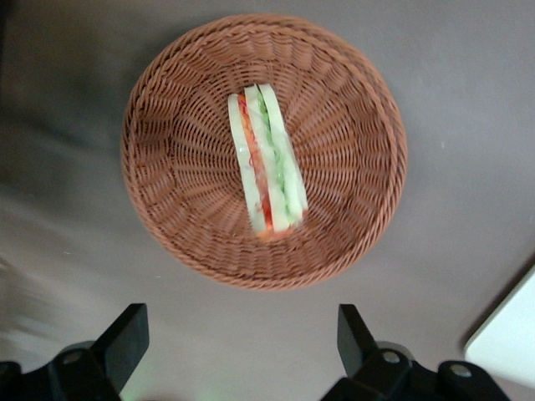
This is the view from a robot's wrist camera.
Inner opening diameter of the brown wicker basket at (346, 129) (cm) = 27
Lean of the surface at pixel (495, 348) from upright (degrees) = 87
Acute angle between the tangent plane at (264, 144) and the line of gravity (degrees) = 45
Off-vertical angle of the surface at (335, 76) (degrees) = 30
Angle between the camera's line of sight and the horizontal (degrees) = 65
